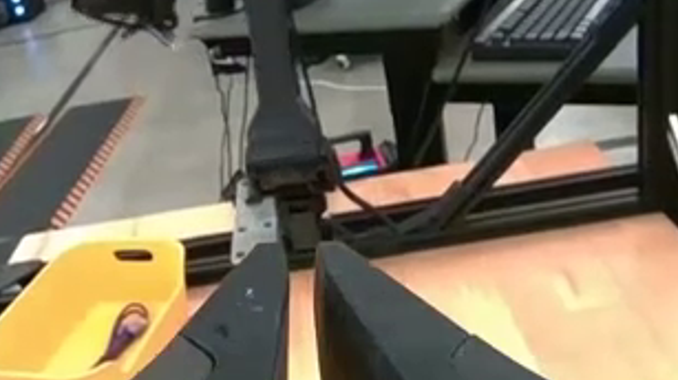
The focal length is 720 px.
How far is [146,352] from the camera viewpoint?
610mm

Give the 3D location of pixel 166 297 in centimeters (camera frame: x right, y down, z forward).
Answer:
(-17.6, 10.9, 71.3)

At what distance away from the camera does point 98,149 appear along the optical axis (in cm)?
323.9

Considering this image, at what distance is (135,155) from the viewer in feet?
10.226

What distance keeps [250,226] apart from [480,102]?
1.350 ft

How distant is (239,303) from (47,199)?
3.023 m

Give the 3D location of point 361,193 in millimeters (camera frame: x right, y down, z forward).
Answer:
(23, 3, 879)

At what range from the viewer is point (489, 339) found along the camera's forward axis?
0.632 m

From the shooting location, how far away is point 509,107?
1.000 meters

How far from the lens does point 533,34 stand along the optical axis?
991 millimetres

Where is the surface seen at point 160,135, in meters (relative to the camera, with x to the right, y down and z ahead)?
(-0.840, -0.252, 3.255)

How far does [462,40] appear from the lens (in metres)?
1.045

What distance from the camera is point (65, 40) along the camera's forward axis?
5.077 metres

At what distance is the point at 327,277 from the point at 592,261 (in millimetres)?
657

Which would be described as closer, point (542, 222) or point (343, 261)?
point (343, 261)

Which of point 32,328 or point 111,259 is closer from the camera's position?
point 32,328

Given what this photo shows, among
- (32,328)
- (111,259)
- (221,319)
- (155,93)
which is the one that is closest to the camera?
(221,319)

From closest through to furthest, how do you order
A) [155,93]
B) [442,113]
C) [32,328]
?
[32,328], [442,113], [155,93]

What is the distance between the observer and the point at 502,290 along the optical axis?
2.250 feet

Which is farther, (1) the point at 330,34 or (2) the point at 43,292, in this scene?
(1) the point at 330,34

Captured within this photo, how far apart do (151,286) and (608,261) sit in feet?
1.436

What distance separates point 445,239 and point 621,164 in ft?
0.707
